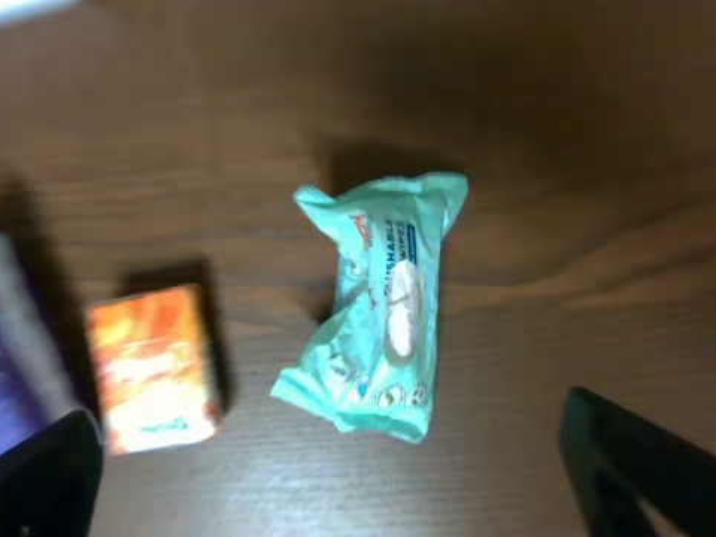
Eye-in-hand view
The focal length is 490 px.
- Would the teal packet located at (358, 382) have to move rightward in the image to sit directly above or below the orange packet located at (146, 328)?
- No.
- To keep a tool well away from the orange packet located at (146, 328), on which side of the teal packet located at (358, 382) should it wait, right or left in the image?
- Right.
